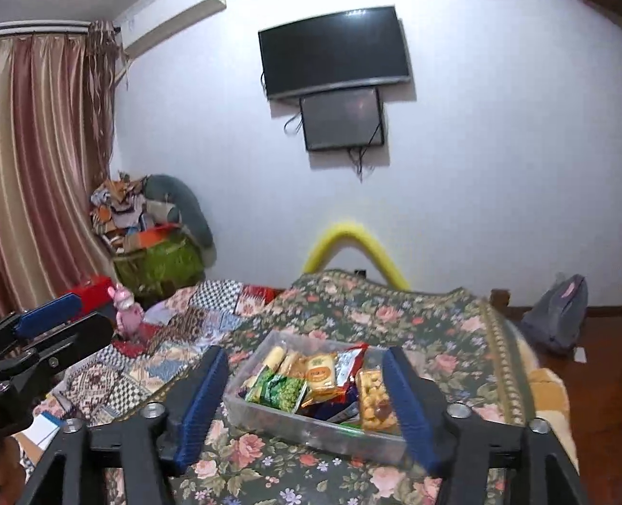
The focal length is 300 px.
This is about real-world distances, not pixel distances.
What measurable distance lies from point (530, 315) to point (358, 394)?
54.25 inches

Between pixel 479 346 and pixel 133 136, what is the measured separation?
2331mm

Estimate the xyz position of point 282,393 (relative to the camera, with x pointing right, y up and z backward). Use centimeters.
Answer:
(-3.6, -17.8, -34.4)

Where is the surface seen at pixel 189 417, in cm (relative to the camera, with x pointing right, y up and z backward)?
(-3.6, -4.9, -7.3)

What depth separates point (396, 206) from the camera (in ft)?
4.758

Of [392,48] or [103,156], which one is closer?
[392,48]

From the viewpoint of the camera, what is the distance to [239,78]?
4.739 ft

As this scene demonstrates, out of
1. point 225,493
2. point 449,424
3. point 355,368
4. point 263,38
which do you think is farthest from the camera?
point 263,38

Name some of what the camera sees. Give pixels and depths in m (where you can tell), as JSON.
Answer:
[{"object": "orange-labelled biscuit pack", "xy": [322, 378], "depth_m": 0.325}, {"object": "green pack", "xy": [278, 391], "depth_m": 0.348}, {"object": "curtain", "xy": [61, 154]}, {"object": "clear plastic bin", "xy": [312, 433]}, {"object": "floor", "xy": [605, 393]}]

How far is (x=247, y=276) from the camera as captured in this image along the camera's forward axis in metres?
1.859

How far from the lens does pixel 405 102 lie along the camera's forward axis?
1.255 meters

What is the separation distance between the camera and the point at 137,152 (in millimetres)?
1815

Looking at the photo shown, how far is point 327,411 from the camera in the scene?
353 mm

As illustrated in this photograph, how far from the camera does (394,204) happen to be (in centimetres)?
145.0

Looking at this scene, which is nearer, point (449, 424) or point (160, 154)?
point (449, 424)

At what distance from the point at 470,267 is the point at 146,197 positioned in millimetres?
1997

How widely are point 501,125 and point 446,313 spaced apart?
110.8 cm

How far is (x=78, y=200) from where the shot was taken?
146.1 cm
